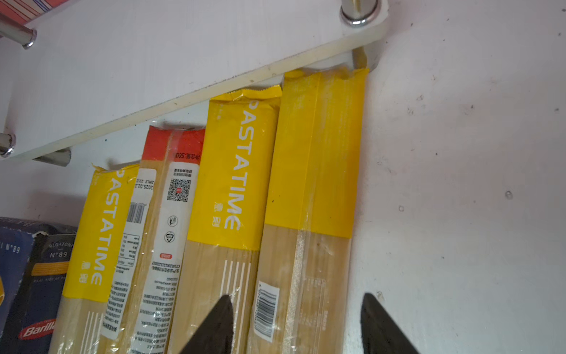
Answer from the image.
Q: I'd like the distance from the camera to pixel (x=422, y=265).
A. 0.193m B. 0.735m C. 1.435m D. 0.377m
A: A
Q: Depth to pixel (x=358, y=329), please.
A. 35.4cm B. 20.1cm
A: B
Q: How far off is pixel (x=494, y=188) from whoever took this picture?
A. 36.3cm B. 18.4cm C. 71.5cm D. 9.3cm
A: B
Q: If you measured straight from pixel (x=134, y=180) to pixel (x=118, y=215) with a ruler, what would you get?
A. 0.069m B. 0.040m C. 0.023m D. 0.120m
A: B
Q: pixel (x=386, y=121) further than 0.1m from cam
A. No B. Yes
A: B
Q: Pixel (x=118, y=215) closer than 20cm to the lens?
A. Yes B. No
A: B
